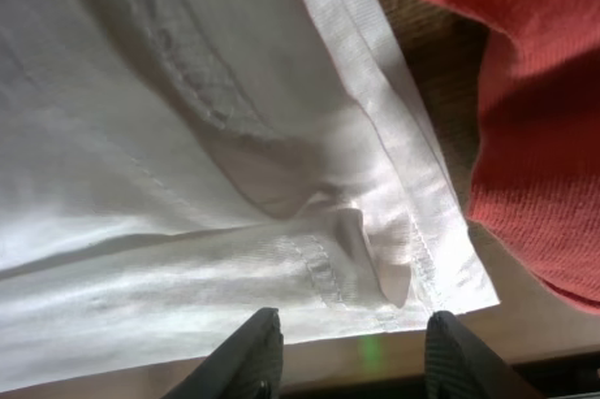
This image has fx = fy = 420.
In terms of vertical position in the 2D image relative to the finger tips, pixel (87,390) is further down.
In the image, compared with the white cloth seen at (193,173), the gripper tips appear lower.
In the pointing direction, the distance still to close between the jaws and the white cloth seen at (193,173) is 1.3 cm.
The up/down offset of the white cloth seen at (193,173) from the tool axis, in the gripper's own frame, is 3.3 cm up.
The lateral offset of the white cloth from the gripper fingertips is 3.5 cm left.
